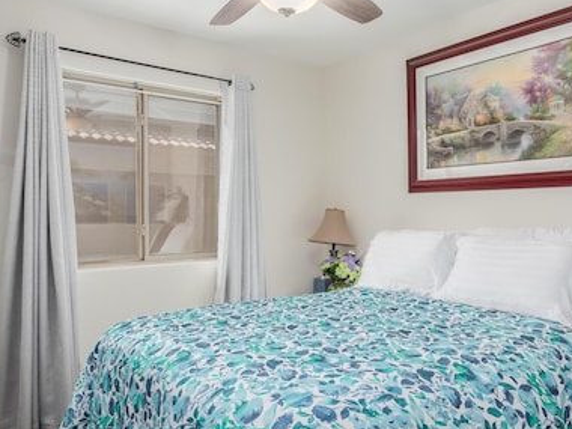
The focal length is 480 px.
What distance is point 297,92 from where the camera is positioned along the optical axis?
3869 millimetres

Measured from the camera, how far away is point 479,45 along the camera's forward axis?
284 centimetres

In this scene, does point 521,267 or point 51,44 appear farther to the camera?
point 51,44

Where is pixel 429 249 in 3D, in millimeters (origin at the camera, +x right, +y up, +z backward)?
(803, -193, -2679)

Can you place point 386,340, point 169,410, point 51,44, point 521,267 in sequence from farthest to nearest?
1. point 51,44
2. point 521,267
3. point 386,340
4. point 169,410

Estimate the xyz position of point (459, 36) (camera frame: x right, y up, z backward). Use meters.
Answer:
(1.09, 1.11, -2.99)

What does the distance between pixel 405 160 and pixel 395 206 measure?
338 mm

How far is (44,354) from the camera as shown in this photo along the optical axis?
8.41ft

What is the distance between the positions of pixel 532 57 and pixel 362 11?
1.09 metres

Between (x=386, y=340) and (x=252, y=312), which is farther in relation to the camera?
(x=252, y=312)

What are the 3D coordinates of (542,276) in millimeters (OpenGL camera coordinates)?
(1109, -266, -2082)

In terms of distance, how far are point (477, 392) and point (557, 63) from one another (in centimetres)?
195

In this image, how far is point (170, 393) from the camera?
1.41 m

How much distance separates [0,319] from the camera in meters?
2.50

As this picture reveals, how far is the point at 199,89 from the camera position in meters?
3.32

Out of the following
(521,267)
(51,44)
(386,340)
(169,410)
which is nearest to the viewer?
(169,410)

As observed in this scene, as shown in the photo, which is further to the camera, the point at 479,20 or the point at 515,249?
the point at 479,20

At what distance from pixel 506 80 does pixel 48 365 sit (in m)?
3.03

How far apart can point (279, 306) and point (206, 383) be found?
39.5 inches

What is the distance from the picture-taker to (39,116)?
2.57 meters

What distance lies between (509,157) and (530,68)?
1.61 ft

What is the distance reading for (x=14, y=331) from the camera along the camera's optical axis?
2.55 m

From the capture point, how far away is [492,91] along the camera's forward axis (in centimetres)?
280
